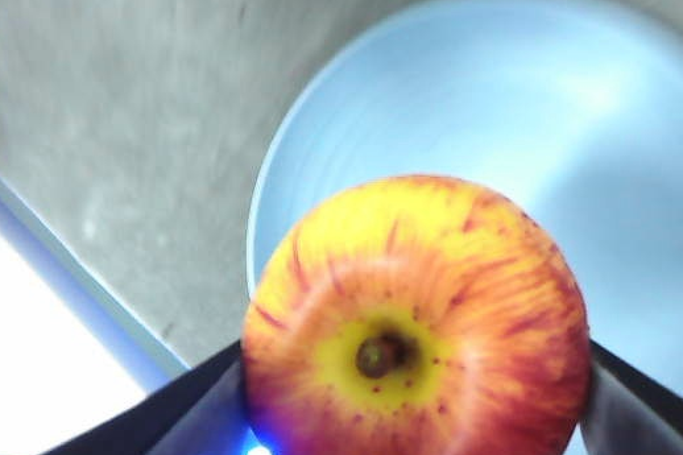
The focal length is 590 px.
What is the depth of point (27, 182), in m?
0.326
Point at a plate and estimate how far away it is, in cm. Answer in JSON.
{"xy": [550, 95], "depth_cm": 23.6}
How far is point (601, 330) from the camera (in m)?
0.224
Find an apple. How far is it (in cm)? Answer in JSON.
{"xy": [415, 346], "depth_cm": 11.3}
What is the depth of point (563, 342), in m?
0.112
